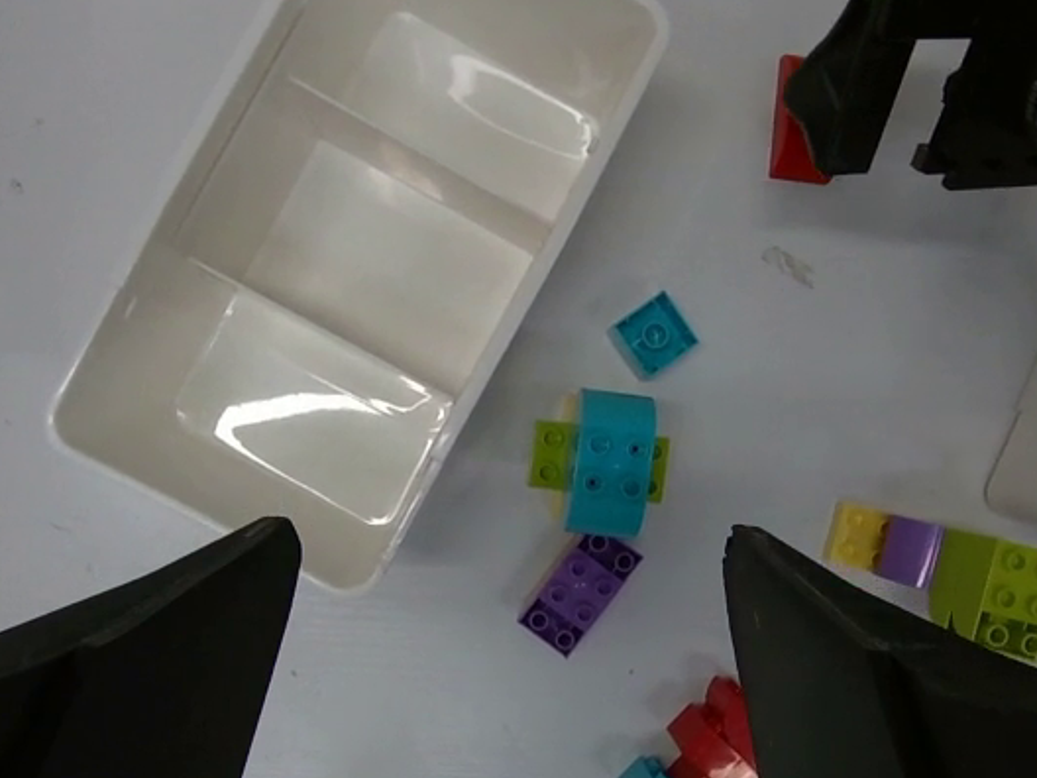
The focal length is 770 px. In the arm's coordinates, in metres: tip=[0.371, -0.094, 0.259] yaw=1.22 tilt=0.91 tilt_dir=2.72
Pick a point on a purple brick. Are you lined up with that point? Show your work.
Purple brick: at (910, 553)
Going straight down, the gripper lands at: (478, 499)
Offset right in the image ≈ 0.206 m
Offset up in the image ≈ -0.024 m
Image right, in the arm's axes = (cos(yaw), sin(yaw)) = (cos(1.22), sin(1.22)) = (0.344, 0.939)
Image up, in the arm's axes = (-sin(yaw), cos(yaw)) = (-0.939, 0.344)
Move = offset right * image right + offset up * image up = 0.206 * (0.344, 0.939) + (-0.024) * (-0.939, 0.344) = (0.093, 0.185) m
New position = tip + move = (0.371, -0.094) + (0.093, 0.185) = (0.464, 0.091) m
Length of the move = sqrt(0.093^2 + 0.185^2) = 0.207 m
Lined up (within 0.02 m)? 0.207 >= 0.02, so no
